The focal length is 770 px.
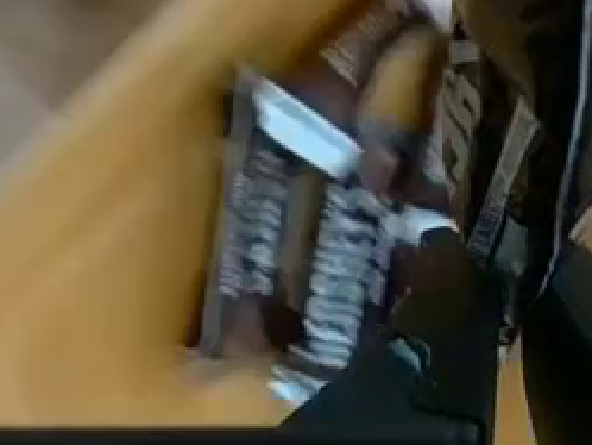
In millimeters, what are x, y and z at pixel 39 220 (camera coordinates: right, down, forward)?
(-55, -1, 185)

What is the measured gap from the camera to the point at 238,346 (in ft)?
0.716

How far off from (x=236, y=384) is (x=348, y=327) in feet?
0.114

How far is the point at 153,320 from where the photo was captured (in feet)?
0.745

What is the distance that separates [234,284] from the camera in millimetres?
218

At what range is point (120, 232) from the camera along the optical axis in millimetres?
226

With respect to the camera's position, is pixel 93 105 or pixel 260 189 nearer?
pixel 93 105

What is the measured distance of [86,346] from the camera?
0.735 ft

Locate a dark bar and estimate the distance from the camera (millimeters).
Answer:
[552,48], 68 millimeters

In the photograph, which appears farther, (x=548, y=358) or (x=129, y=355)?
(x=129, y=355)

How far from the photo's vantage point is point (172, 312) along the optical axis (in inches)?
8.98

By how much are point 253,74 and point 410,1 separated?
0.182ft

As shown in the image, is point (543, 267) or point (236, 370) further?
point (236, 370)

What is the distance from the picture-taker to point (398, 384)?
2.55 inches

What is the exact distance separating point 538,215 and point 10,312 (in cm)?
16.9

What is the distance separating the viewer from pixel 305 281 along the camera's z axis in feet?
0.742

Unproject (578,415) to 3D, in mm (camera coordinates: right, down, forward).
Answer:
(27, 19, 73)

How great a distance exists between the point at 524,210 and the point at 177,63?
0.115m
